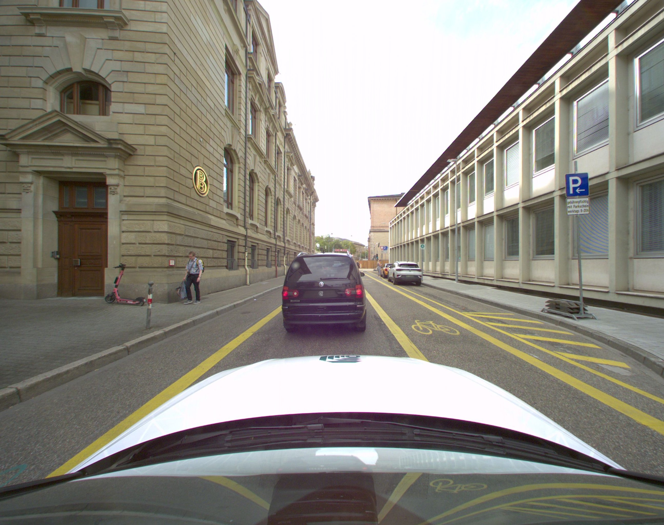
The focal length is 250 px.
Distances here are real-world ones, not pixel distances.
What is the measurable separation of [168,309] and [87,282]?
13.2 feet

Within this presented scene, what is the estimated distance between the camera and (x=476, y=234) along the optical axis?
15.5 meters

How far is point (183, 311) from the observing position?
719 centimetres

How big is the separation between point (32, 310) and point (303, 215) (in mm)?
33558

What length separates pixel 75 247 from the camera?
28.2ft

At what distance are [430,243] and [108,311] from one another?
24.1 metres

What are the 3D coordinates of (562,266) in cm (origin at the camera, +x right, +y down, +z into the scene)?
(867, 20, 955)

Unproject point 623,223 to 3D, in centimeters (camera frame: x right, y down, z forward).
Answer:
(879, -114, 760)

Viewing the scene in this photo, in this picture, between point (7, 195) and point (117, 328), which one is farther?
point (7, 195)

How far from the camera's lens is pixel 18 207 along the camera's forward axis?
789 cm

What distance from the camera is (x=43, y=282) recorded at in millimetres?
8064

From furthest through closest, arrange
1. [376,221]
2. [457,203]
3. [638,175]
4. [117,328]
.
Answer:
[376,221] → [457,203] → [638,175] → [117,328]

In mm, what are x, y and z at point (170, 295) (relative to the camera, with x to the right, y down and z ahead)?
(-5612, 1144, 8384)

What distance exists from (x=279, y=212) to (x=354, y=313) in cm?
2189

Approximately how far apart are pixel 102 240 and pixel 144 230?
191cm

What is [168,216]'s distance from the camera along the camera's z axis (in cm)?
836

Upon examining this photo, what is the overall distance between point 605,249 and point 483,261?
733cm

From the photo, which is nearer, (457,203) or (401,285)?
(401,285)

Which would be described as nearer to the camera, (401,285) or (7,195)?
(7,195)

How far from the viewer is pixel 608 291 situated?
7.79m

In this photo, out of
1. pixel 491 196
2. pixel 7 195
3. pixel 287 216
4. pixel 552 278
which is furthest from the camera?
pixel 287 216

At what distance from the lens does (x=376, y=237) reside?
6430cm

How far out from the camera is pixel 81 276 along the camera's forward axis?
28.4 ft
